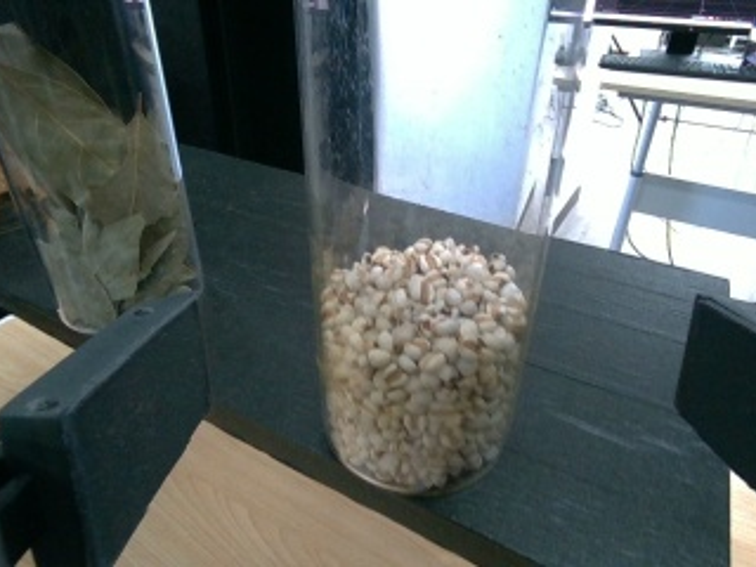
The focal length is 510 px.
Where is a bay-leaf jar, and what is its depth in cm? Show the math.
Location: (60, 57)
Opposite edges: (9, 169), (166, 105)
Size in the image = sqrt((166 - 9)^2 + (169 - 105)^2) = 170 px
Physical size ≈ 6.1 cm
Depth = focal length * physical size / size in the image = 510 * 6.1 / 170 = 18.3 cm
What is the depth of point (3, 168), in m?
0.188
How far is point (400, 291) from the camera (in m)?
0.124
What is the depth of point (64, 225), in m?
0.200
